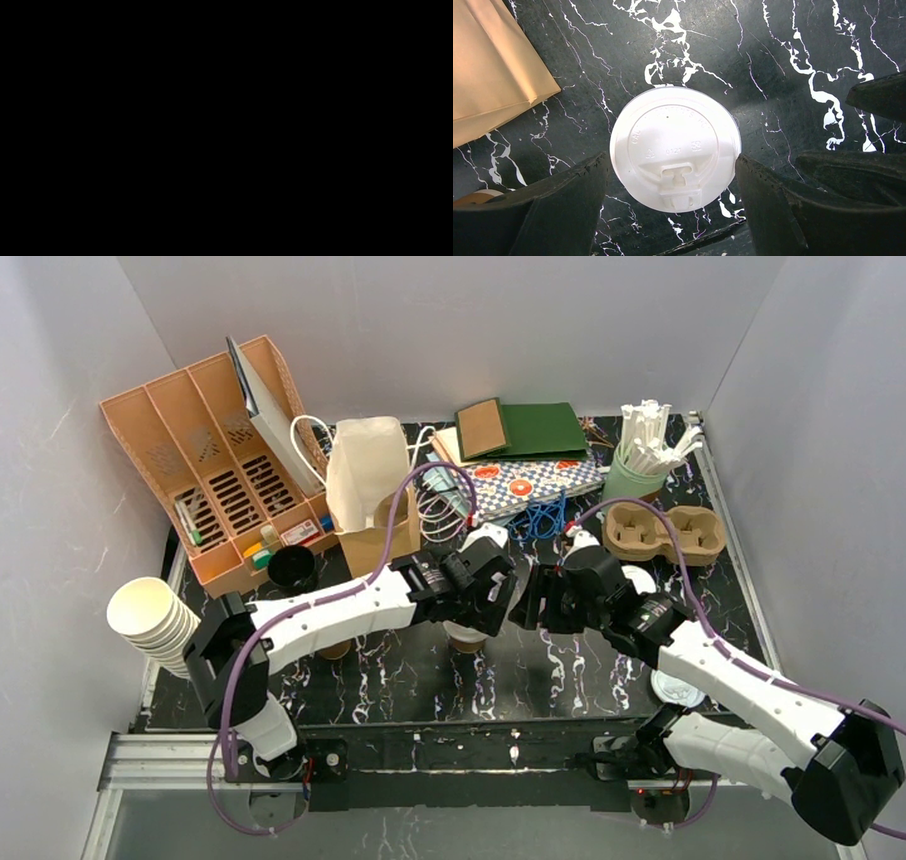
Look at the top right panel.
The distance from the camera to the brown paper bag @ (495,70) is 163 mm.
The left-right offset of the brown paper bag @ (495,70) with respect to the end effector is 126 mm to the left.
